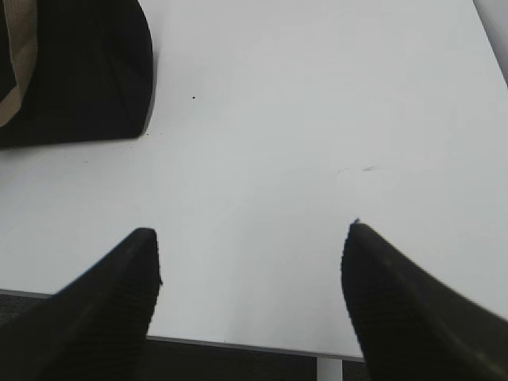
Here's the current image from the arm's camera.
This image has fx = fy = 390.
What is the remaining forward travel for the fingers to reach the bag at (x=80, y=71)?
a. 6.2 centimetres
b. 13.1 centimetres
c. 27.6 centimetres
c
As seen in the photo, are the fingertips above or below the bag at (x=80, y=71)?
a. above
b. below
b
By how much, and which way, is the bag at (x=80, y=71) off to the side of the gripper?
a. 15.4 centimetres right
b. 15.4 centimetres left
b
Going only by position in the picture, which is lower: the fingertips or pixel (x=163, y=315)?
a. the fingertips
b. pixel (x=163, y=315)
b
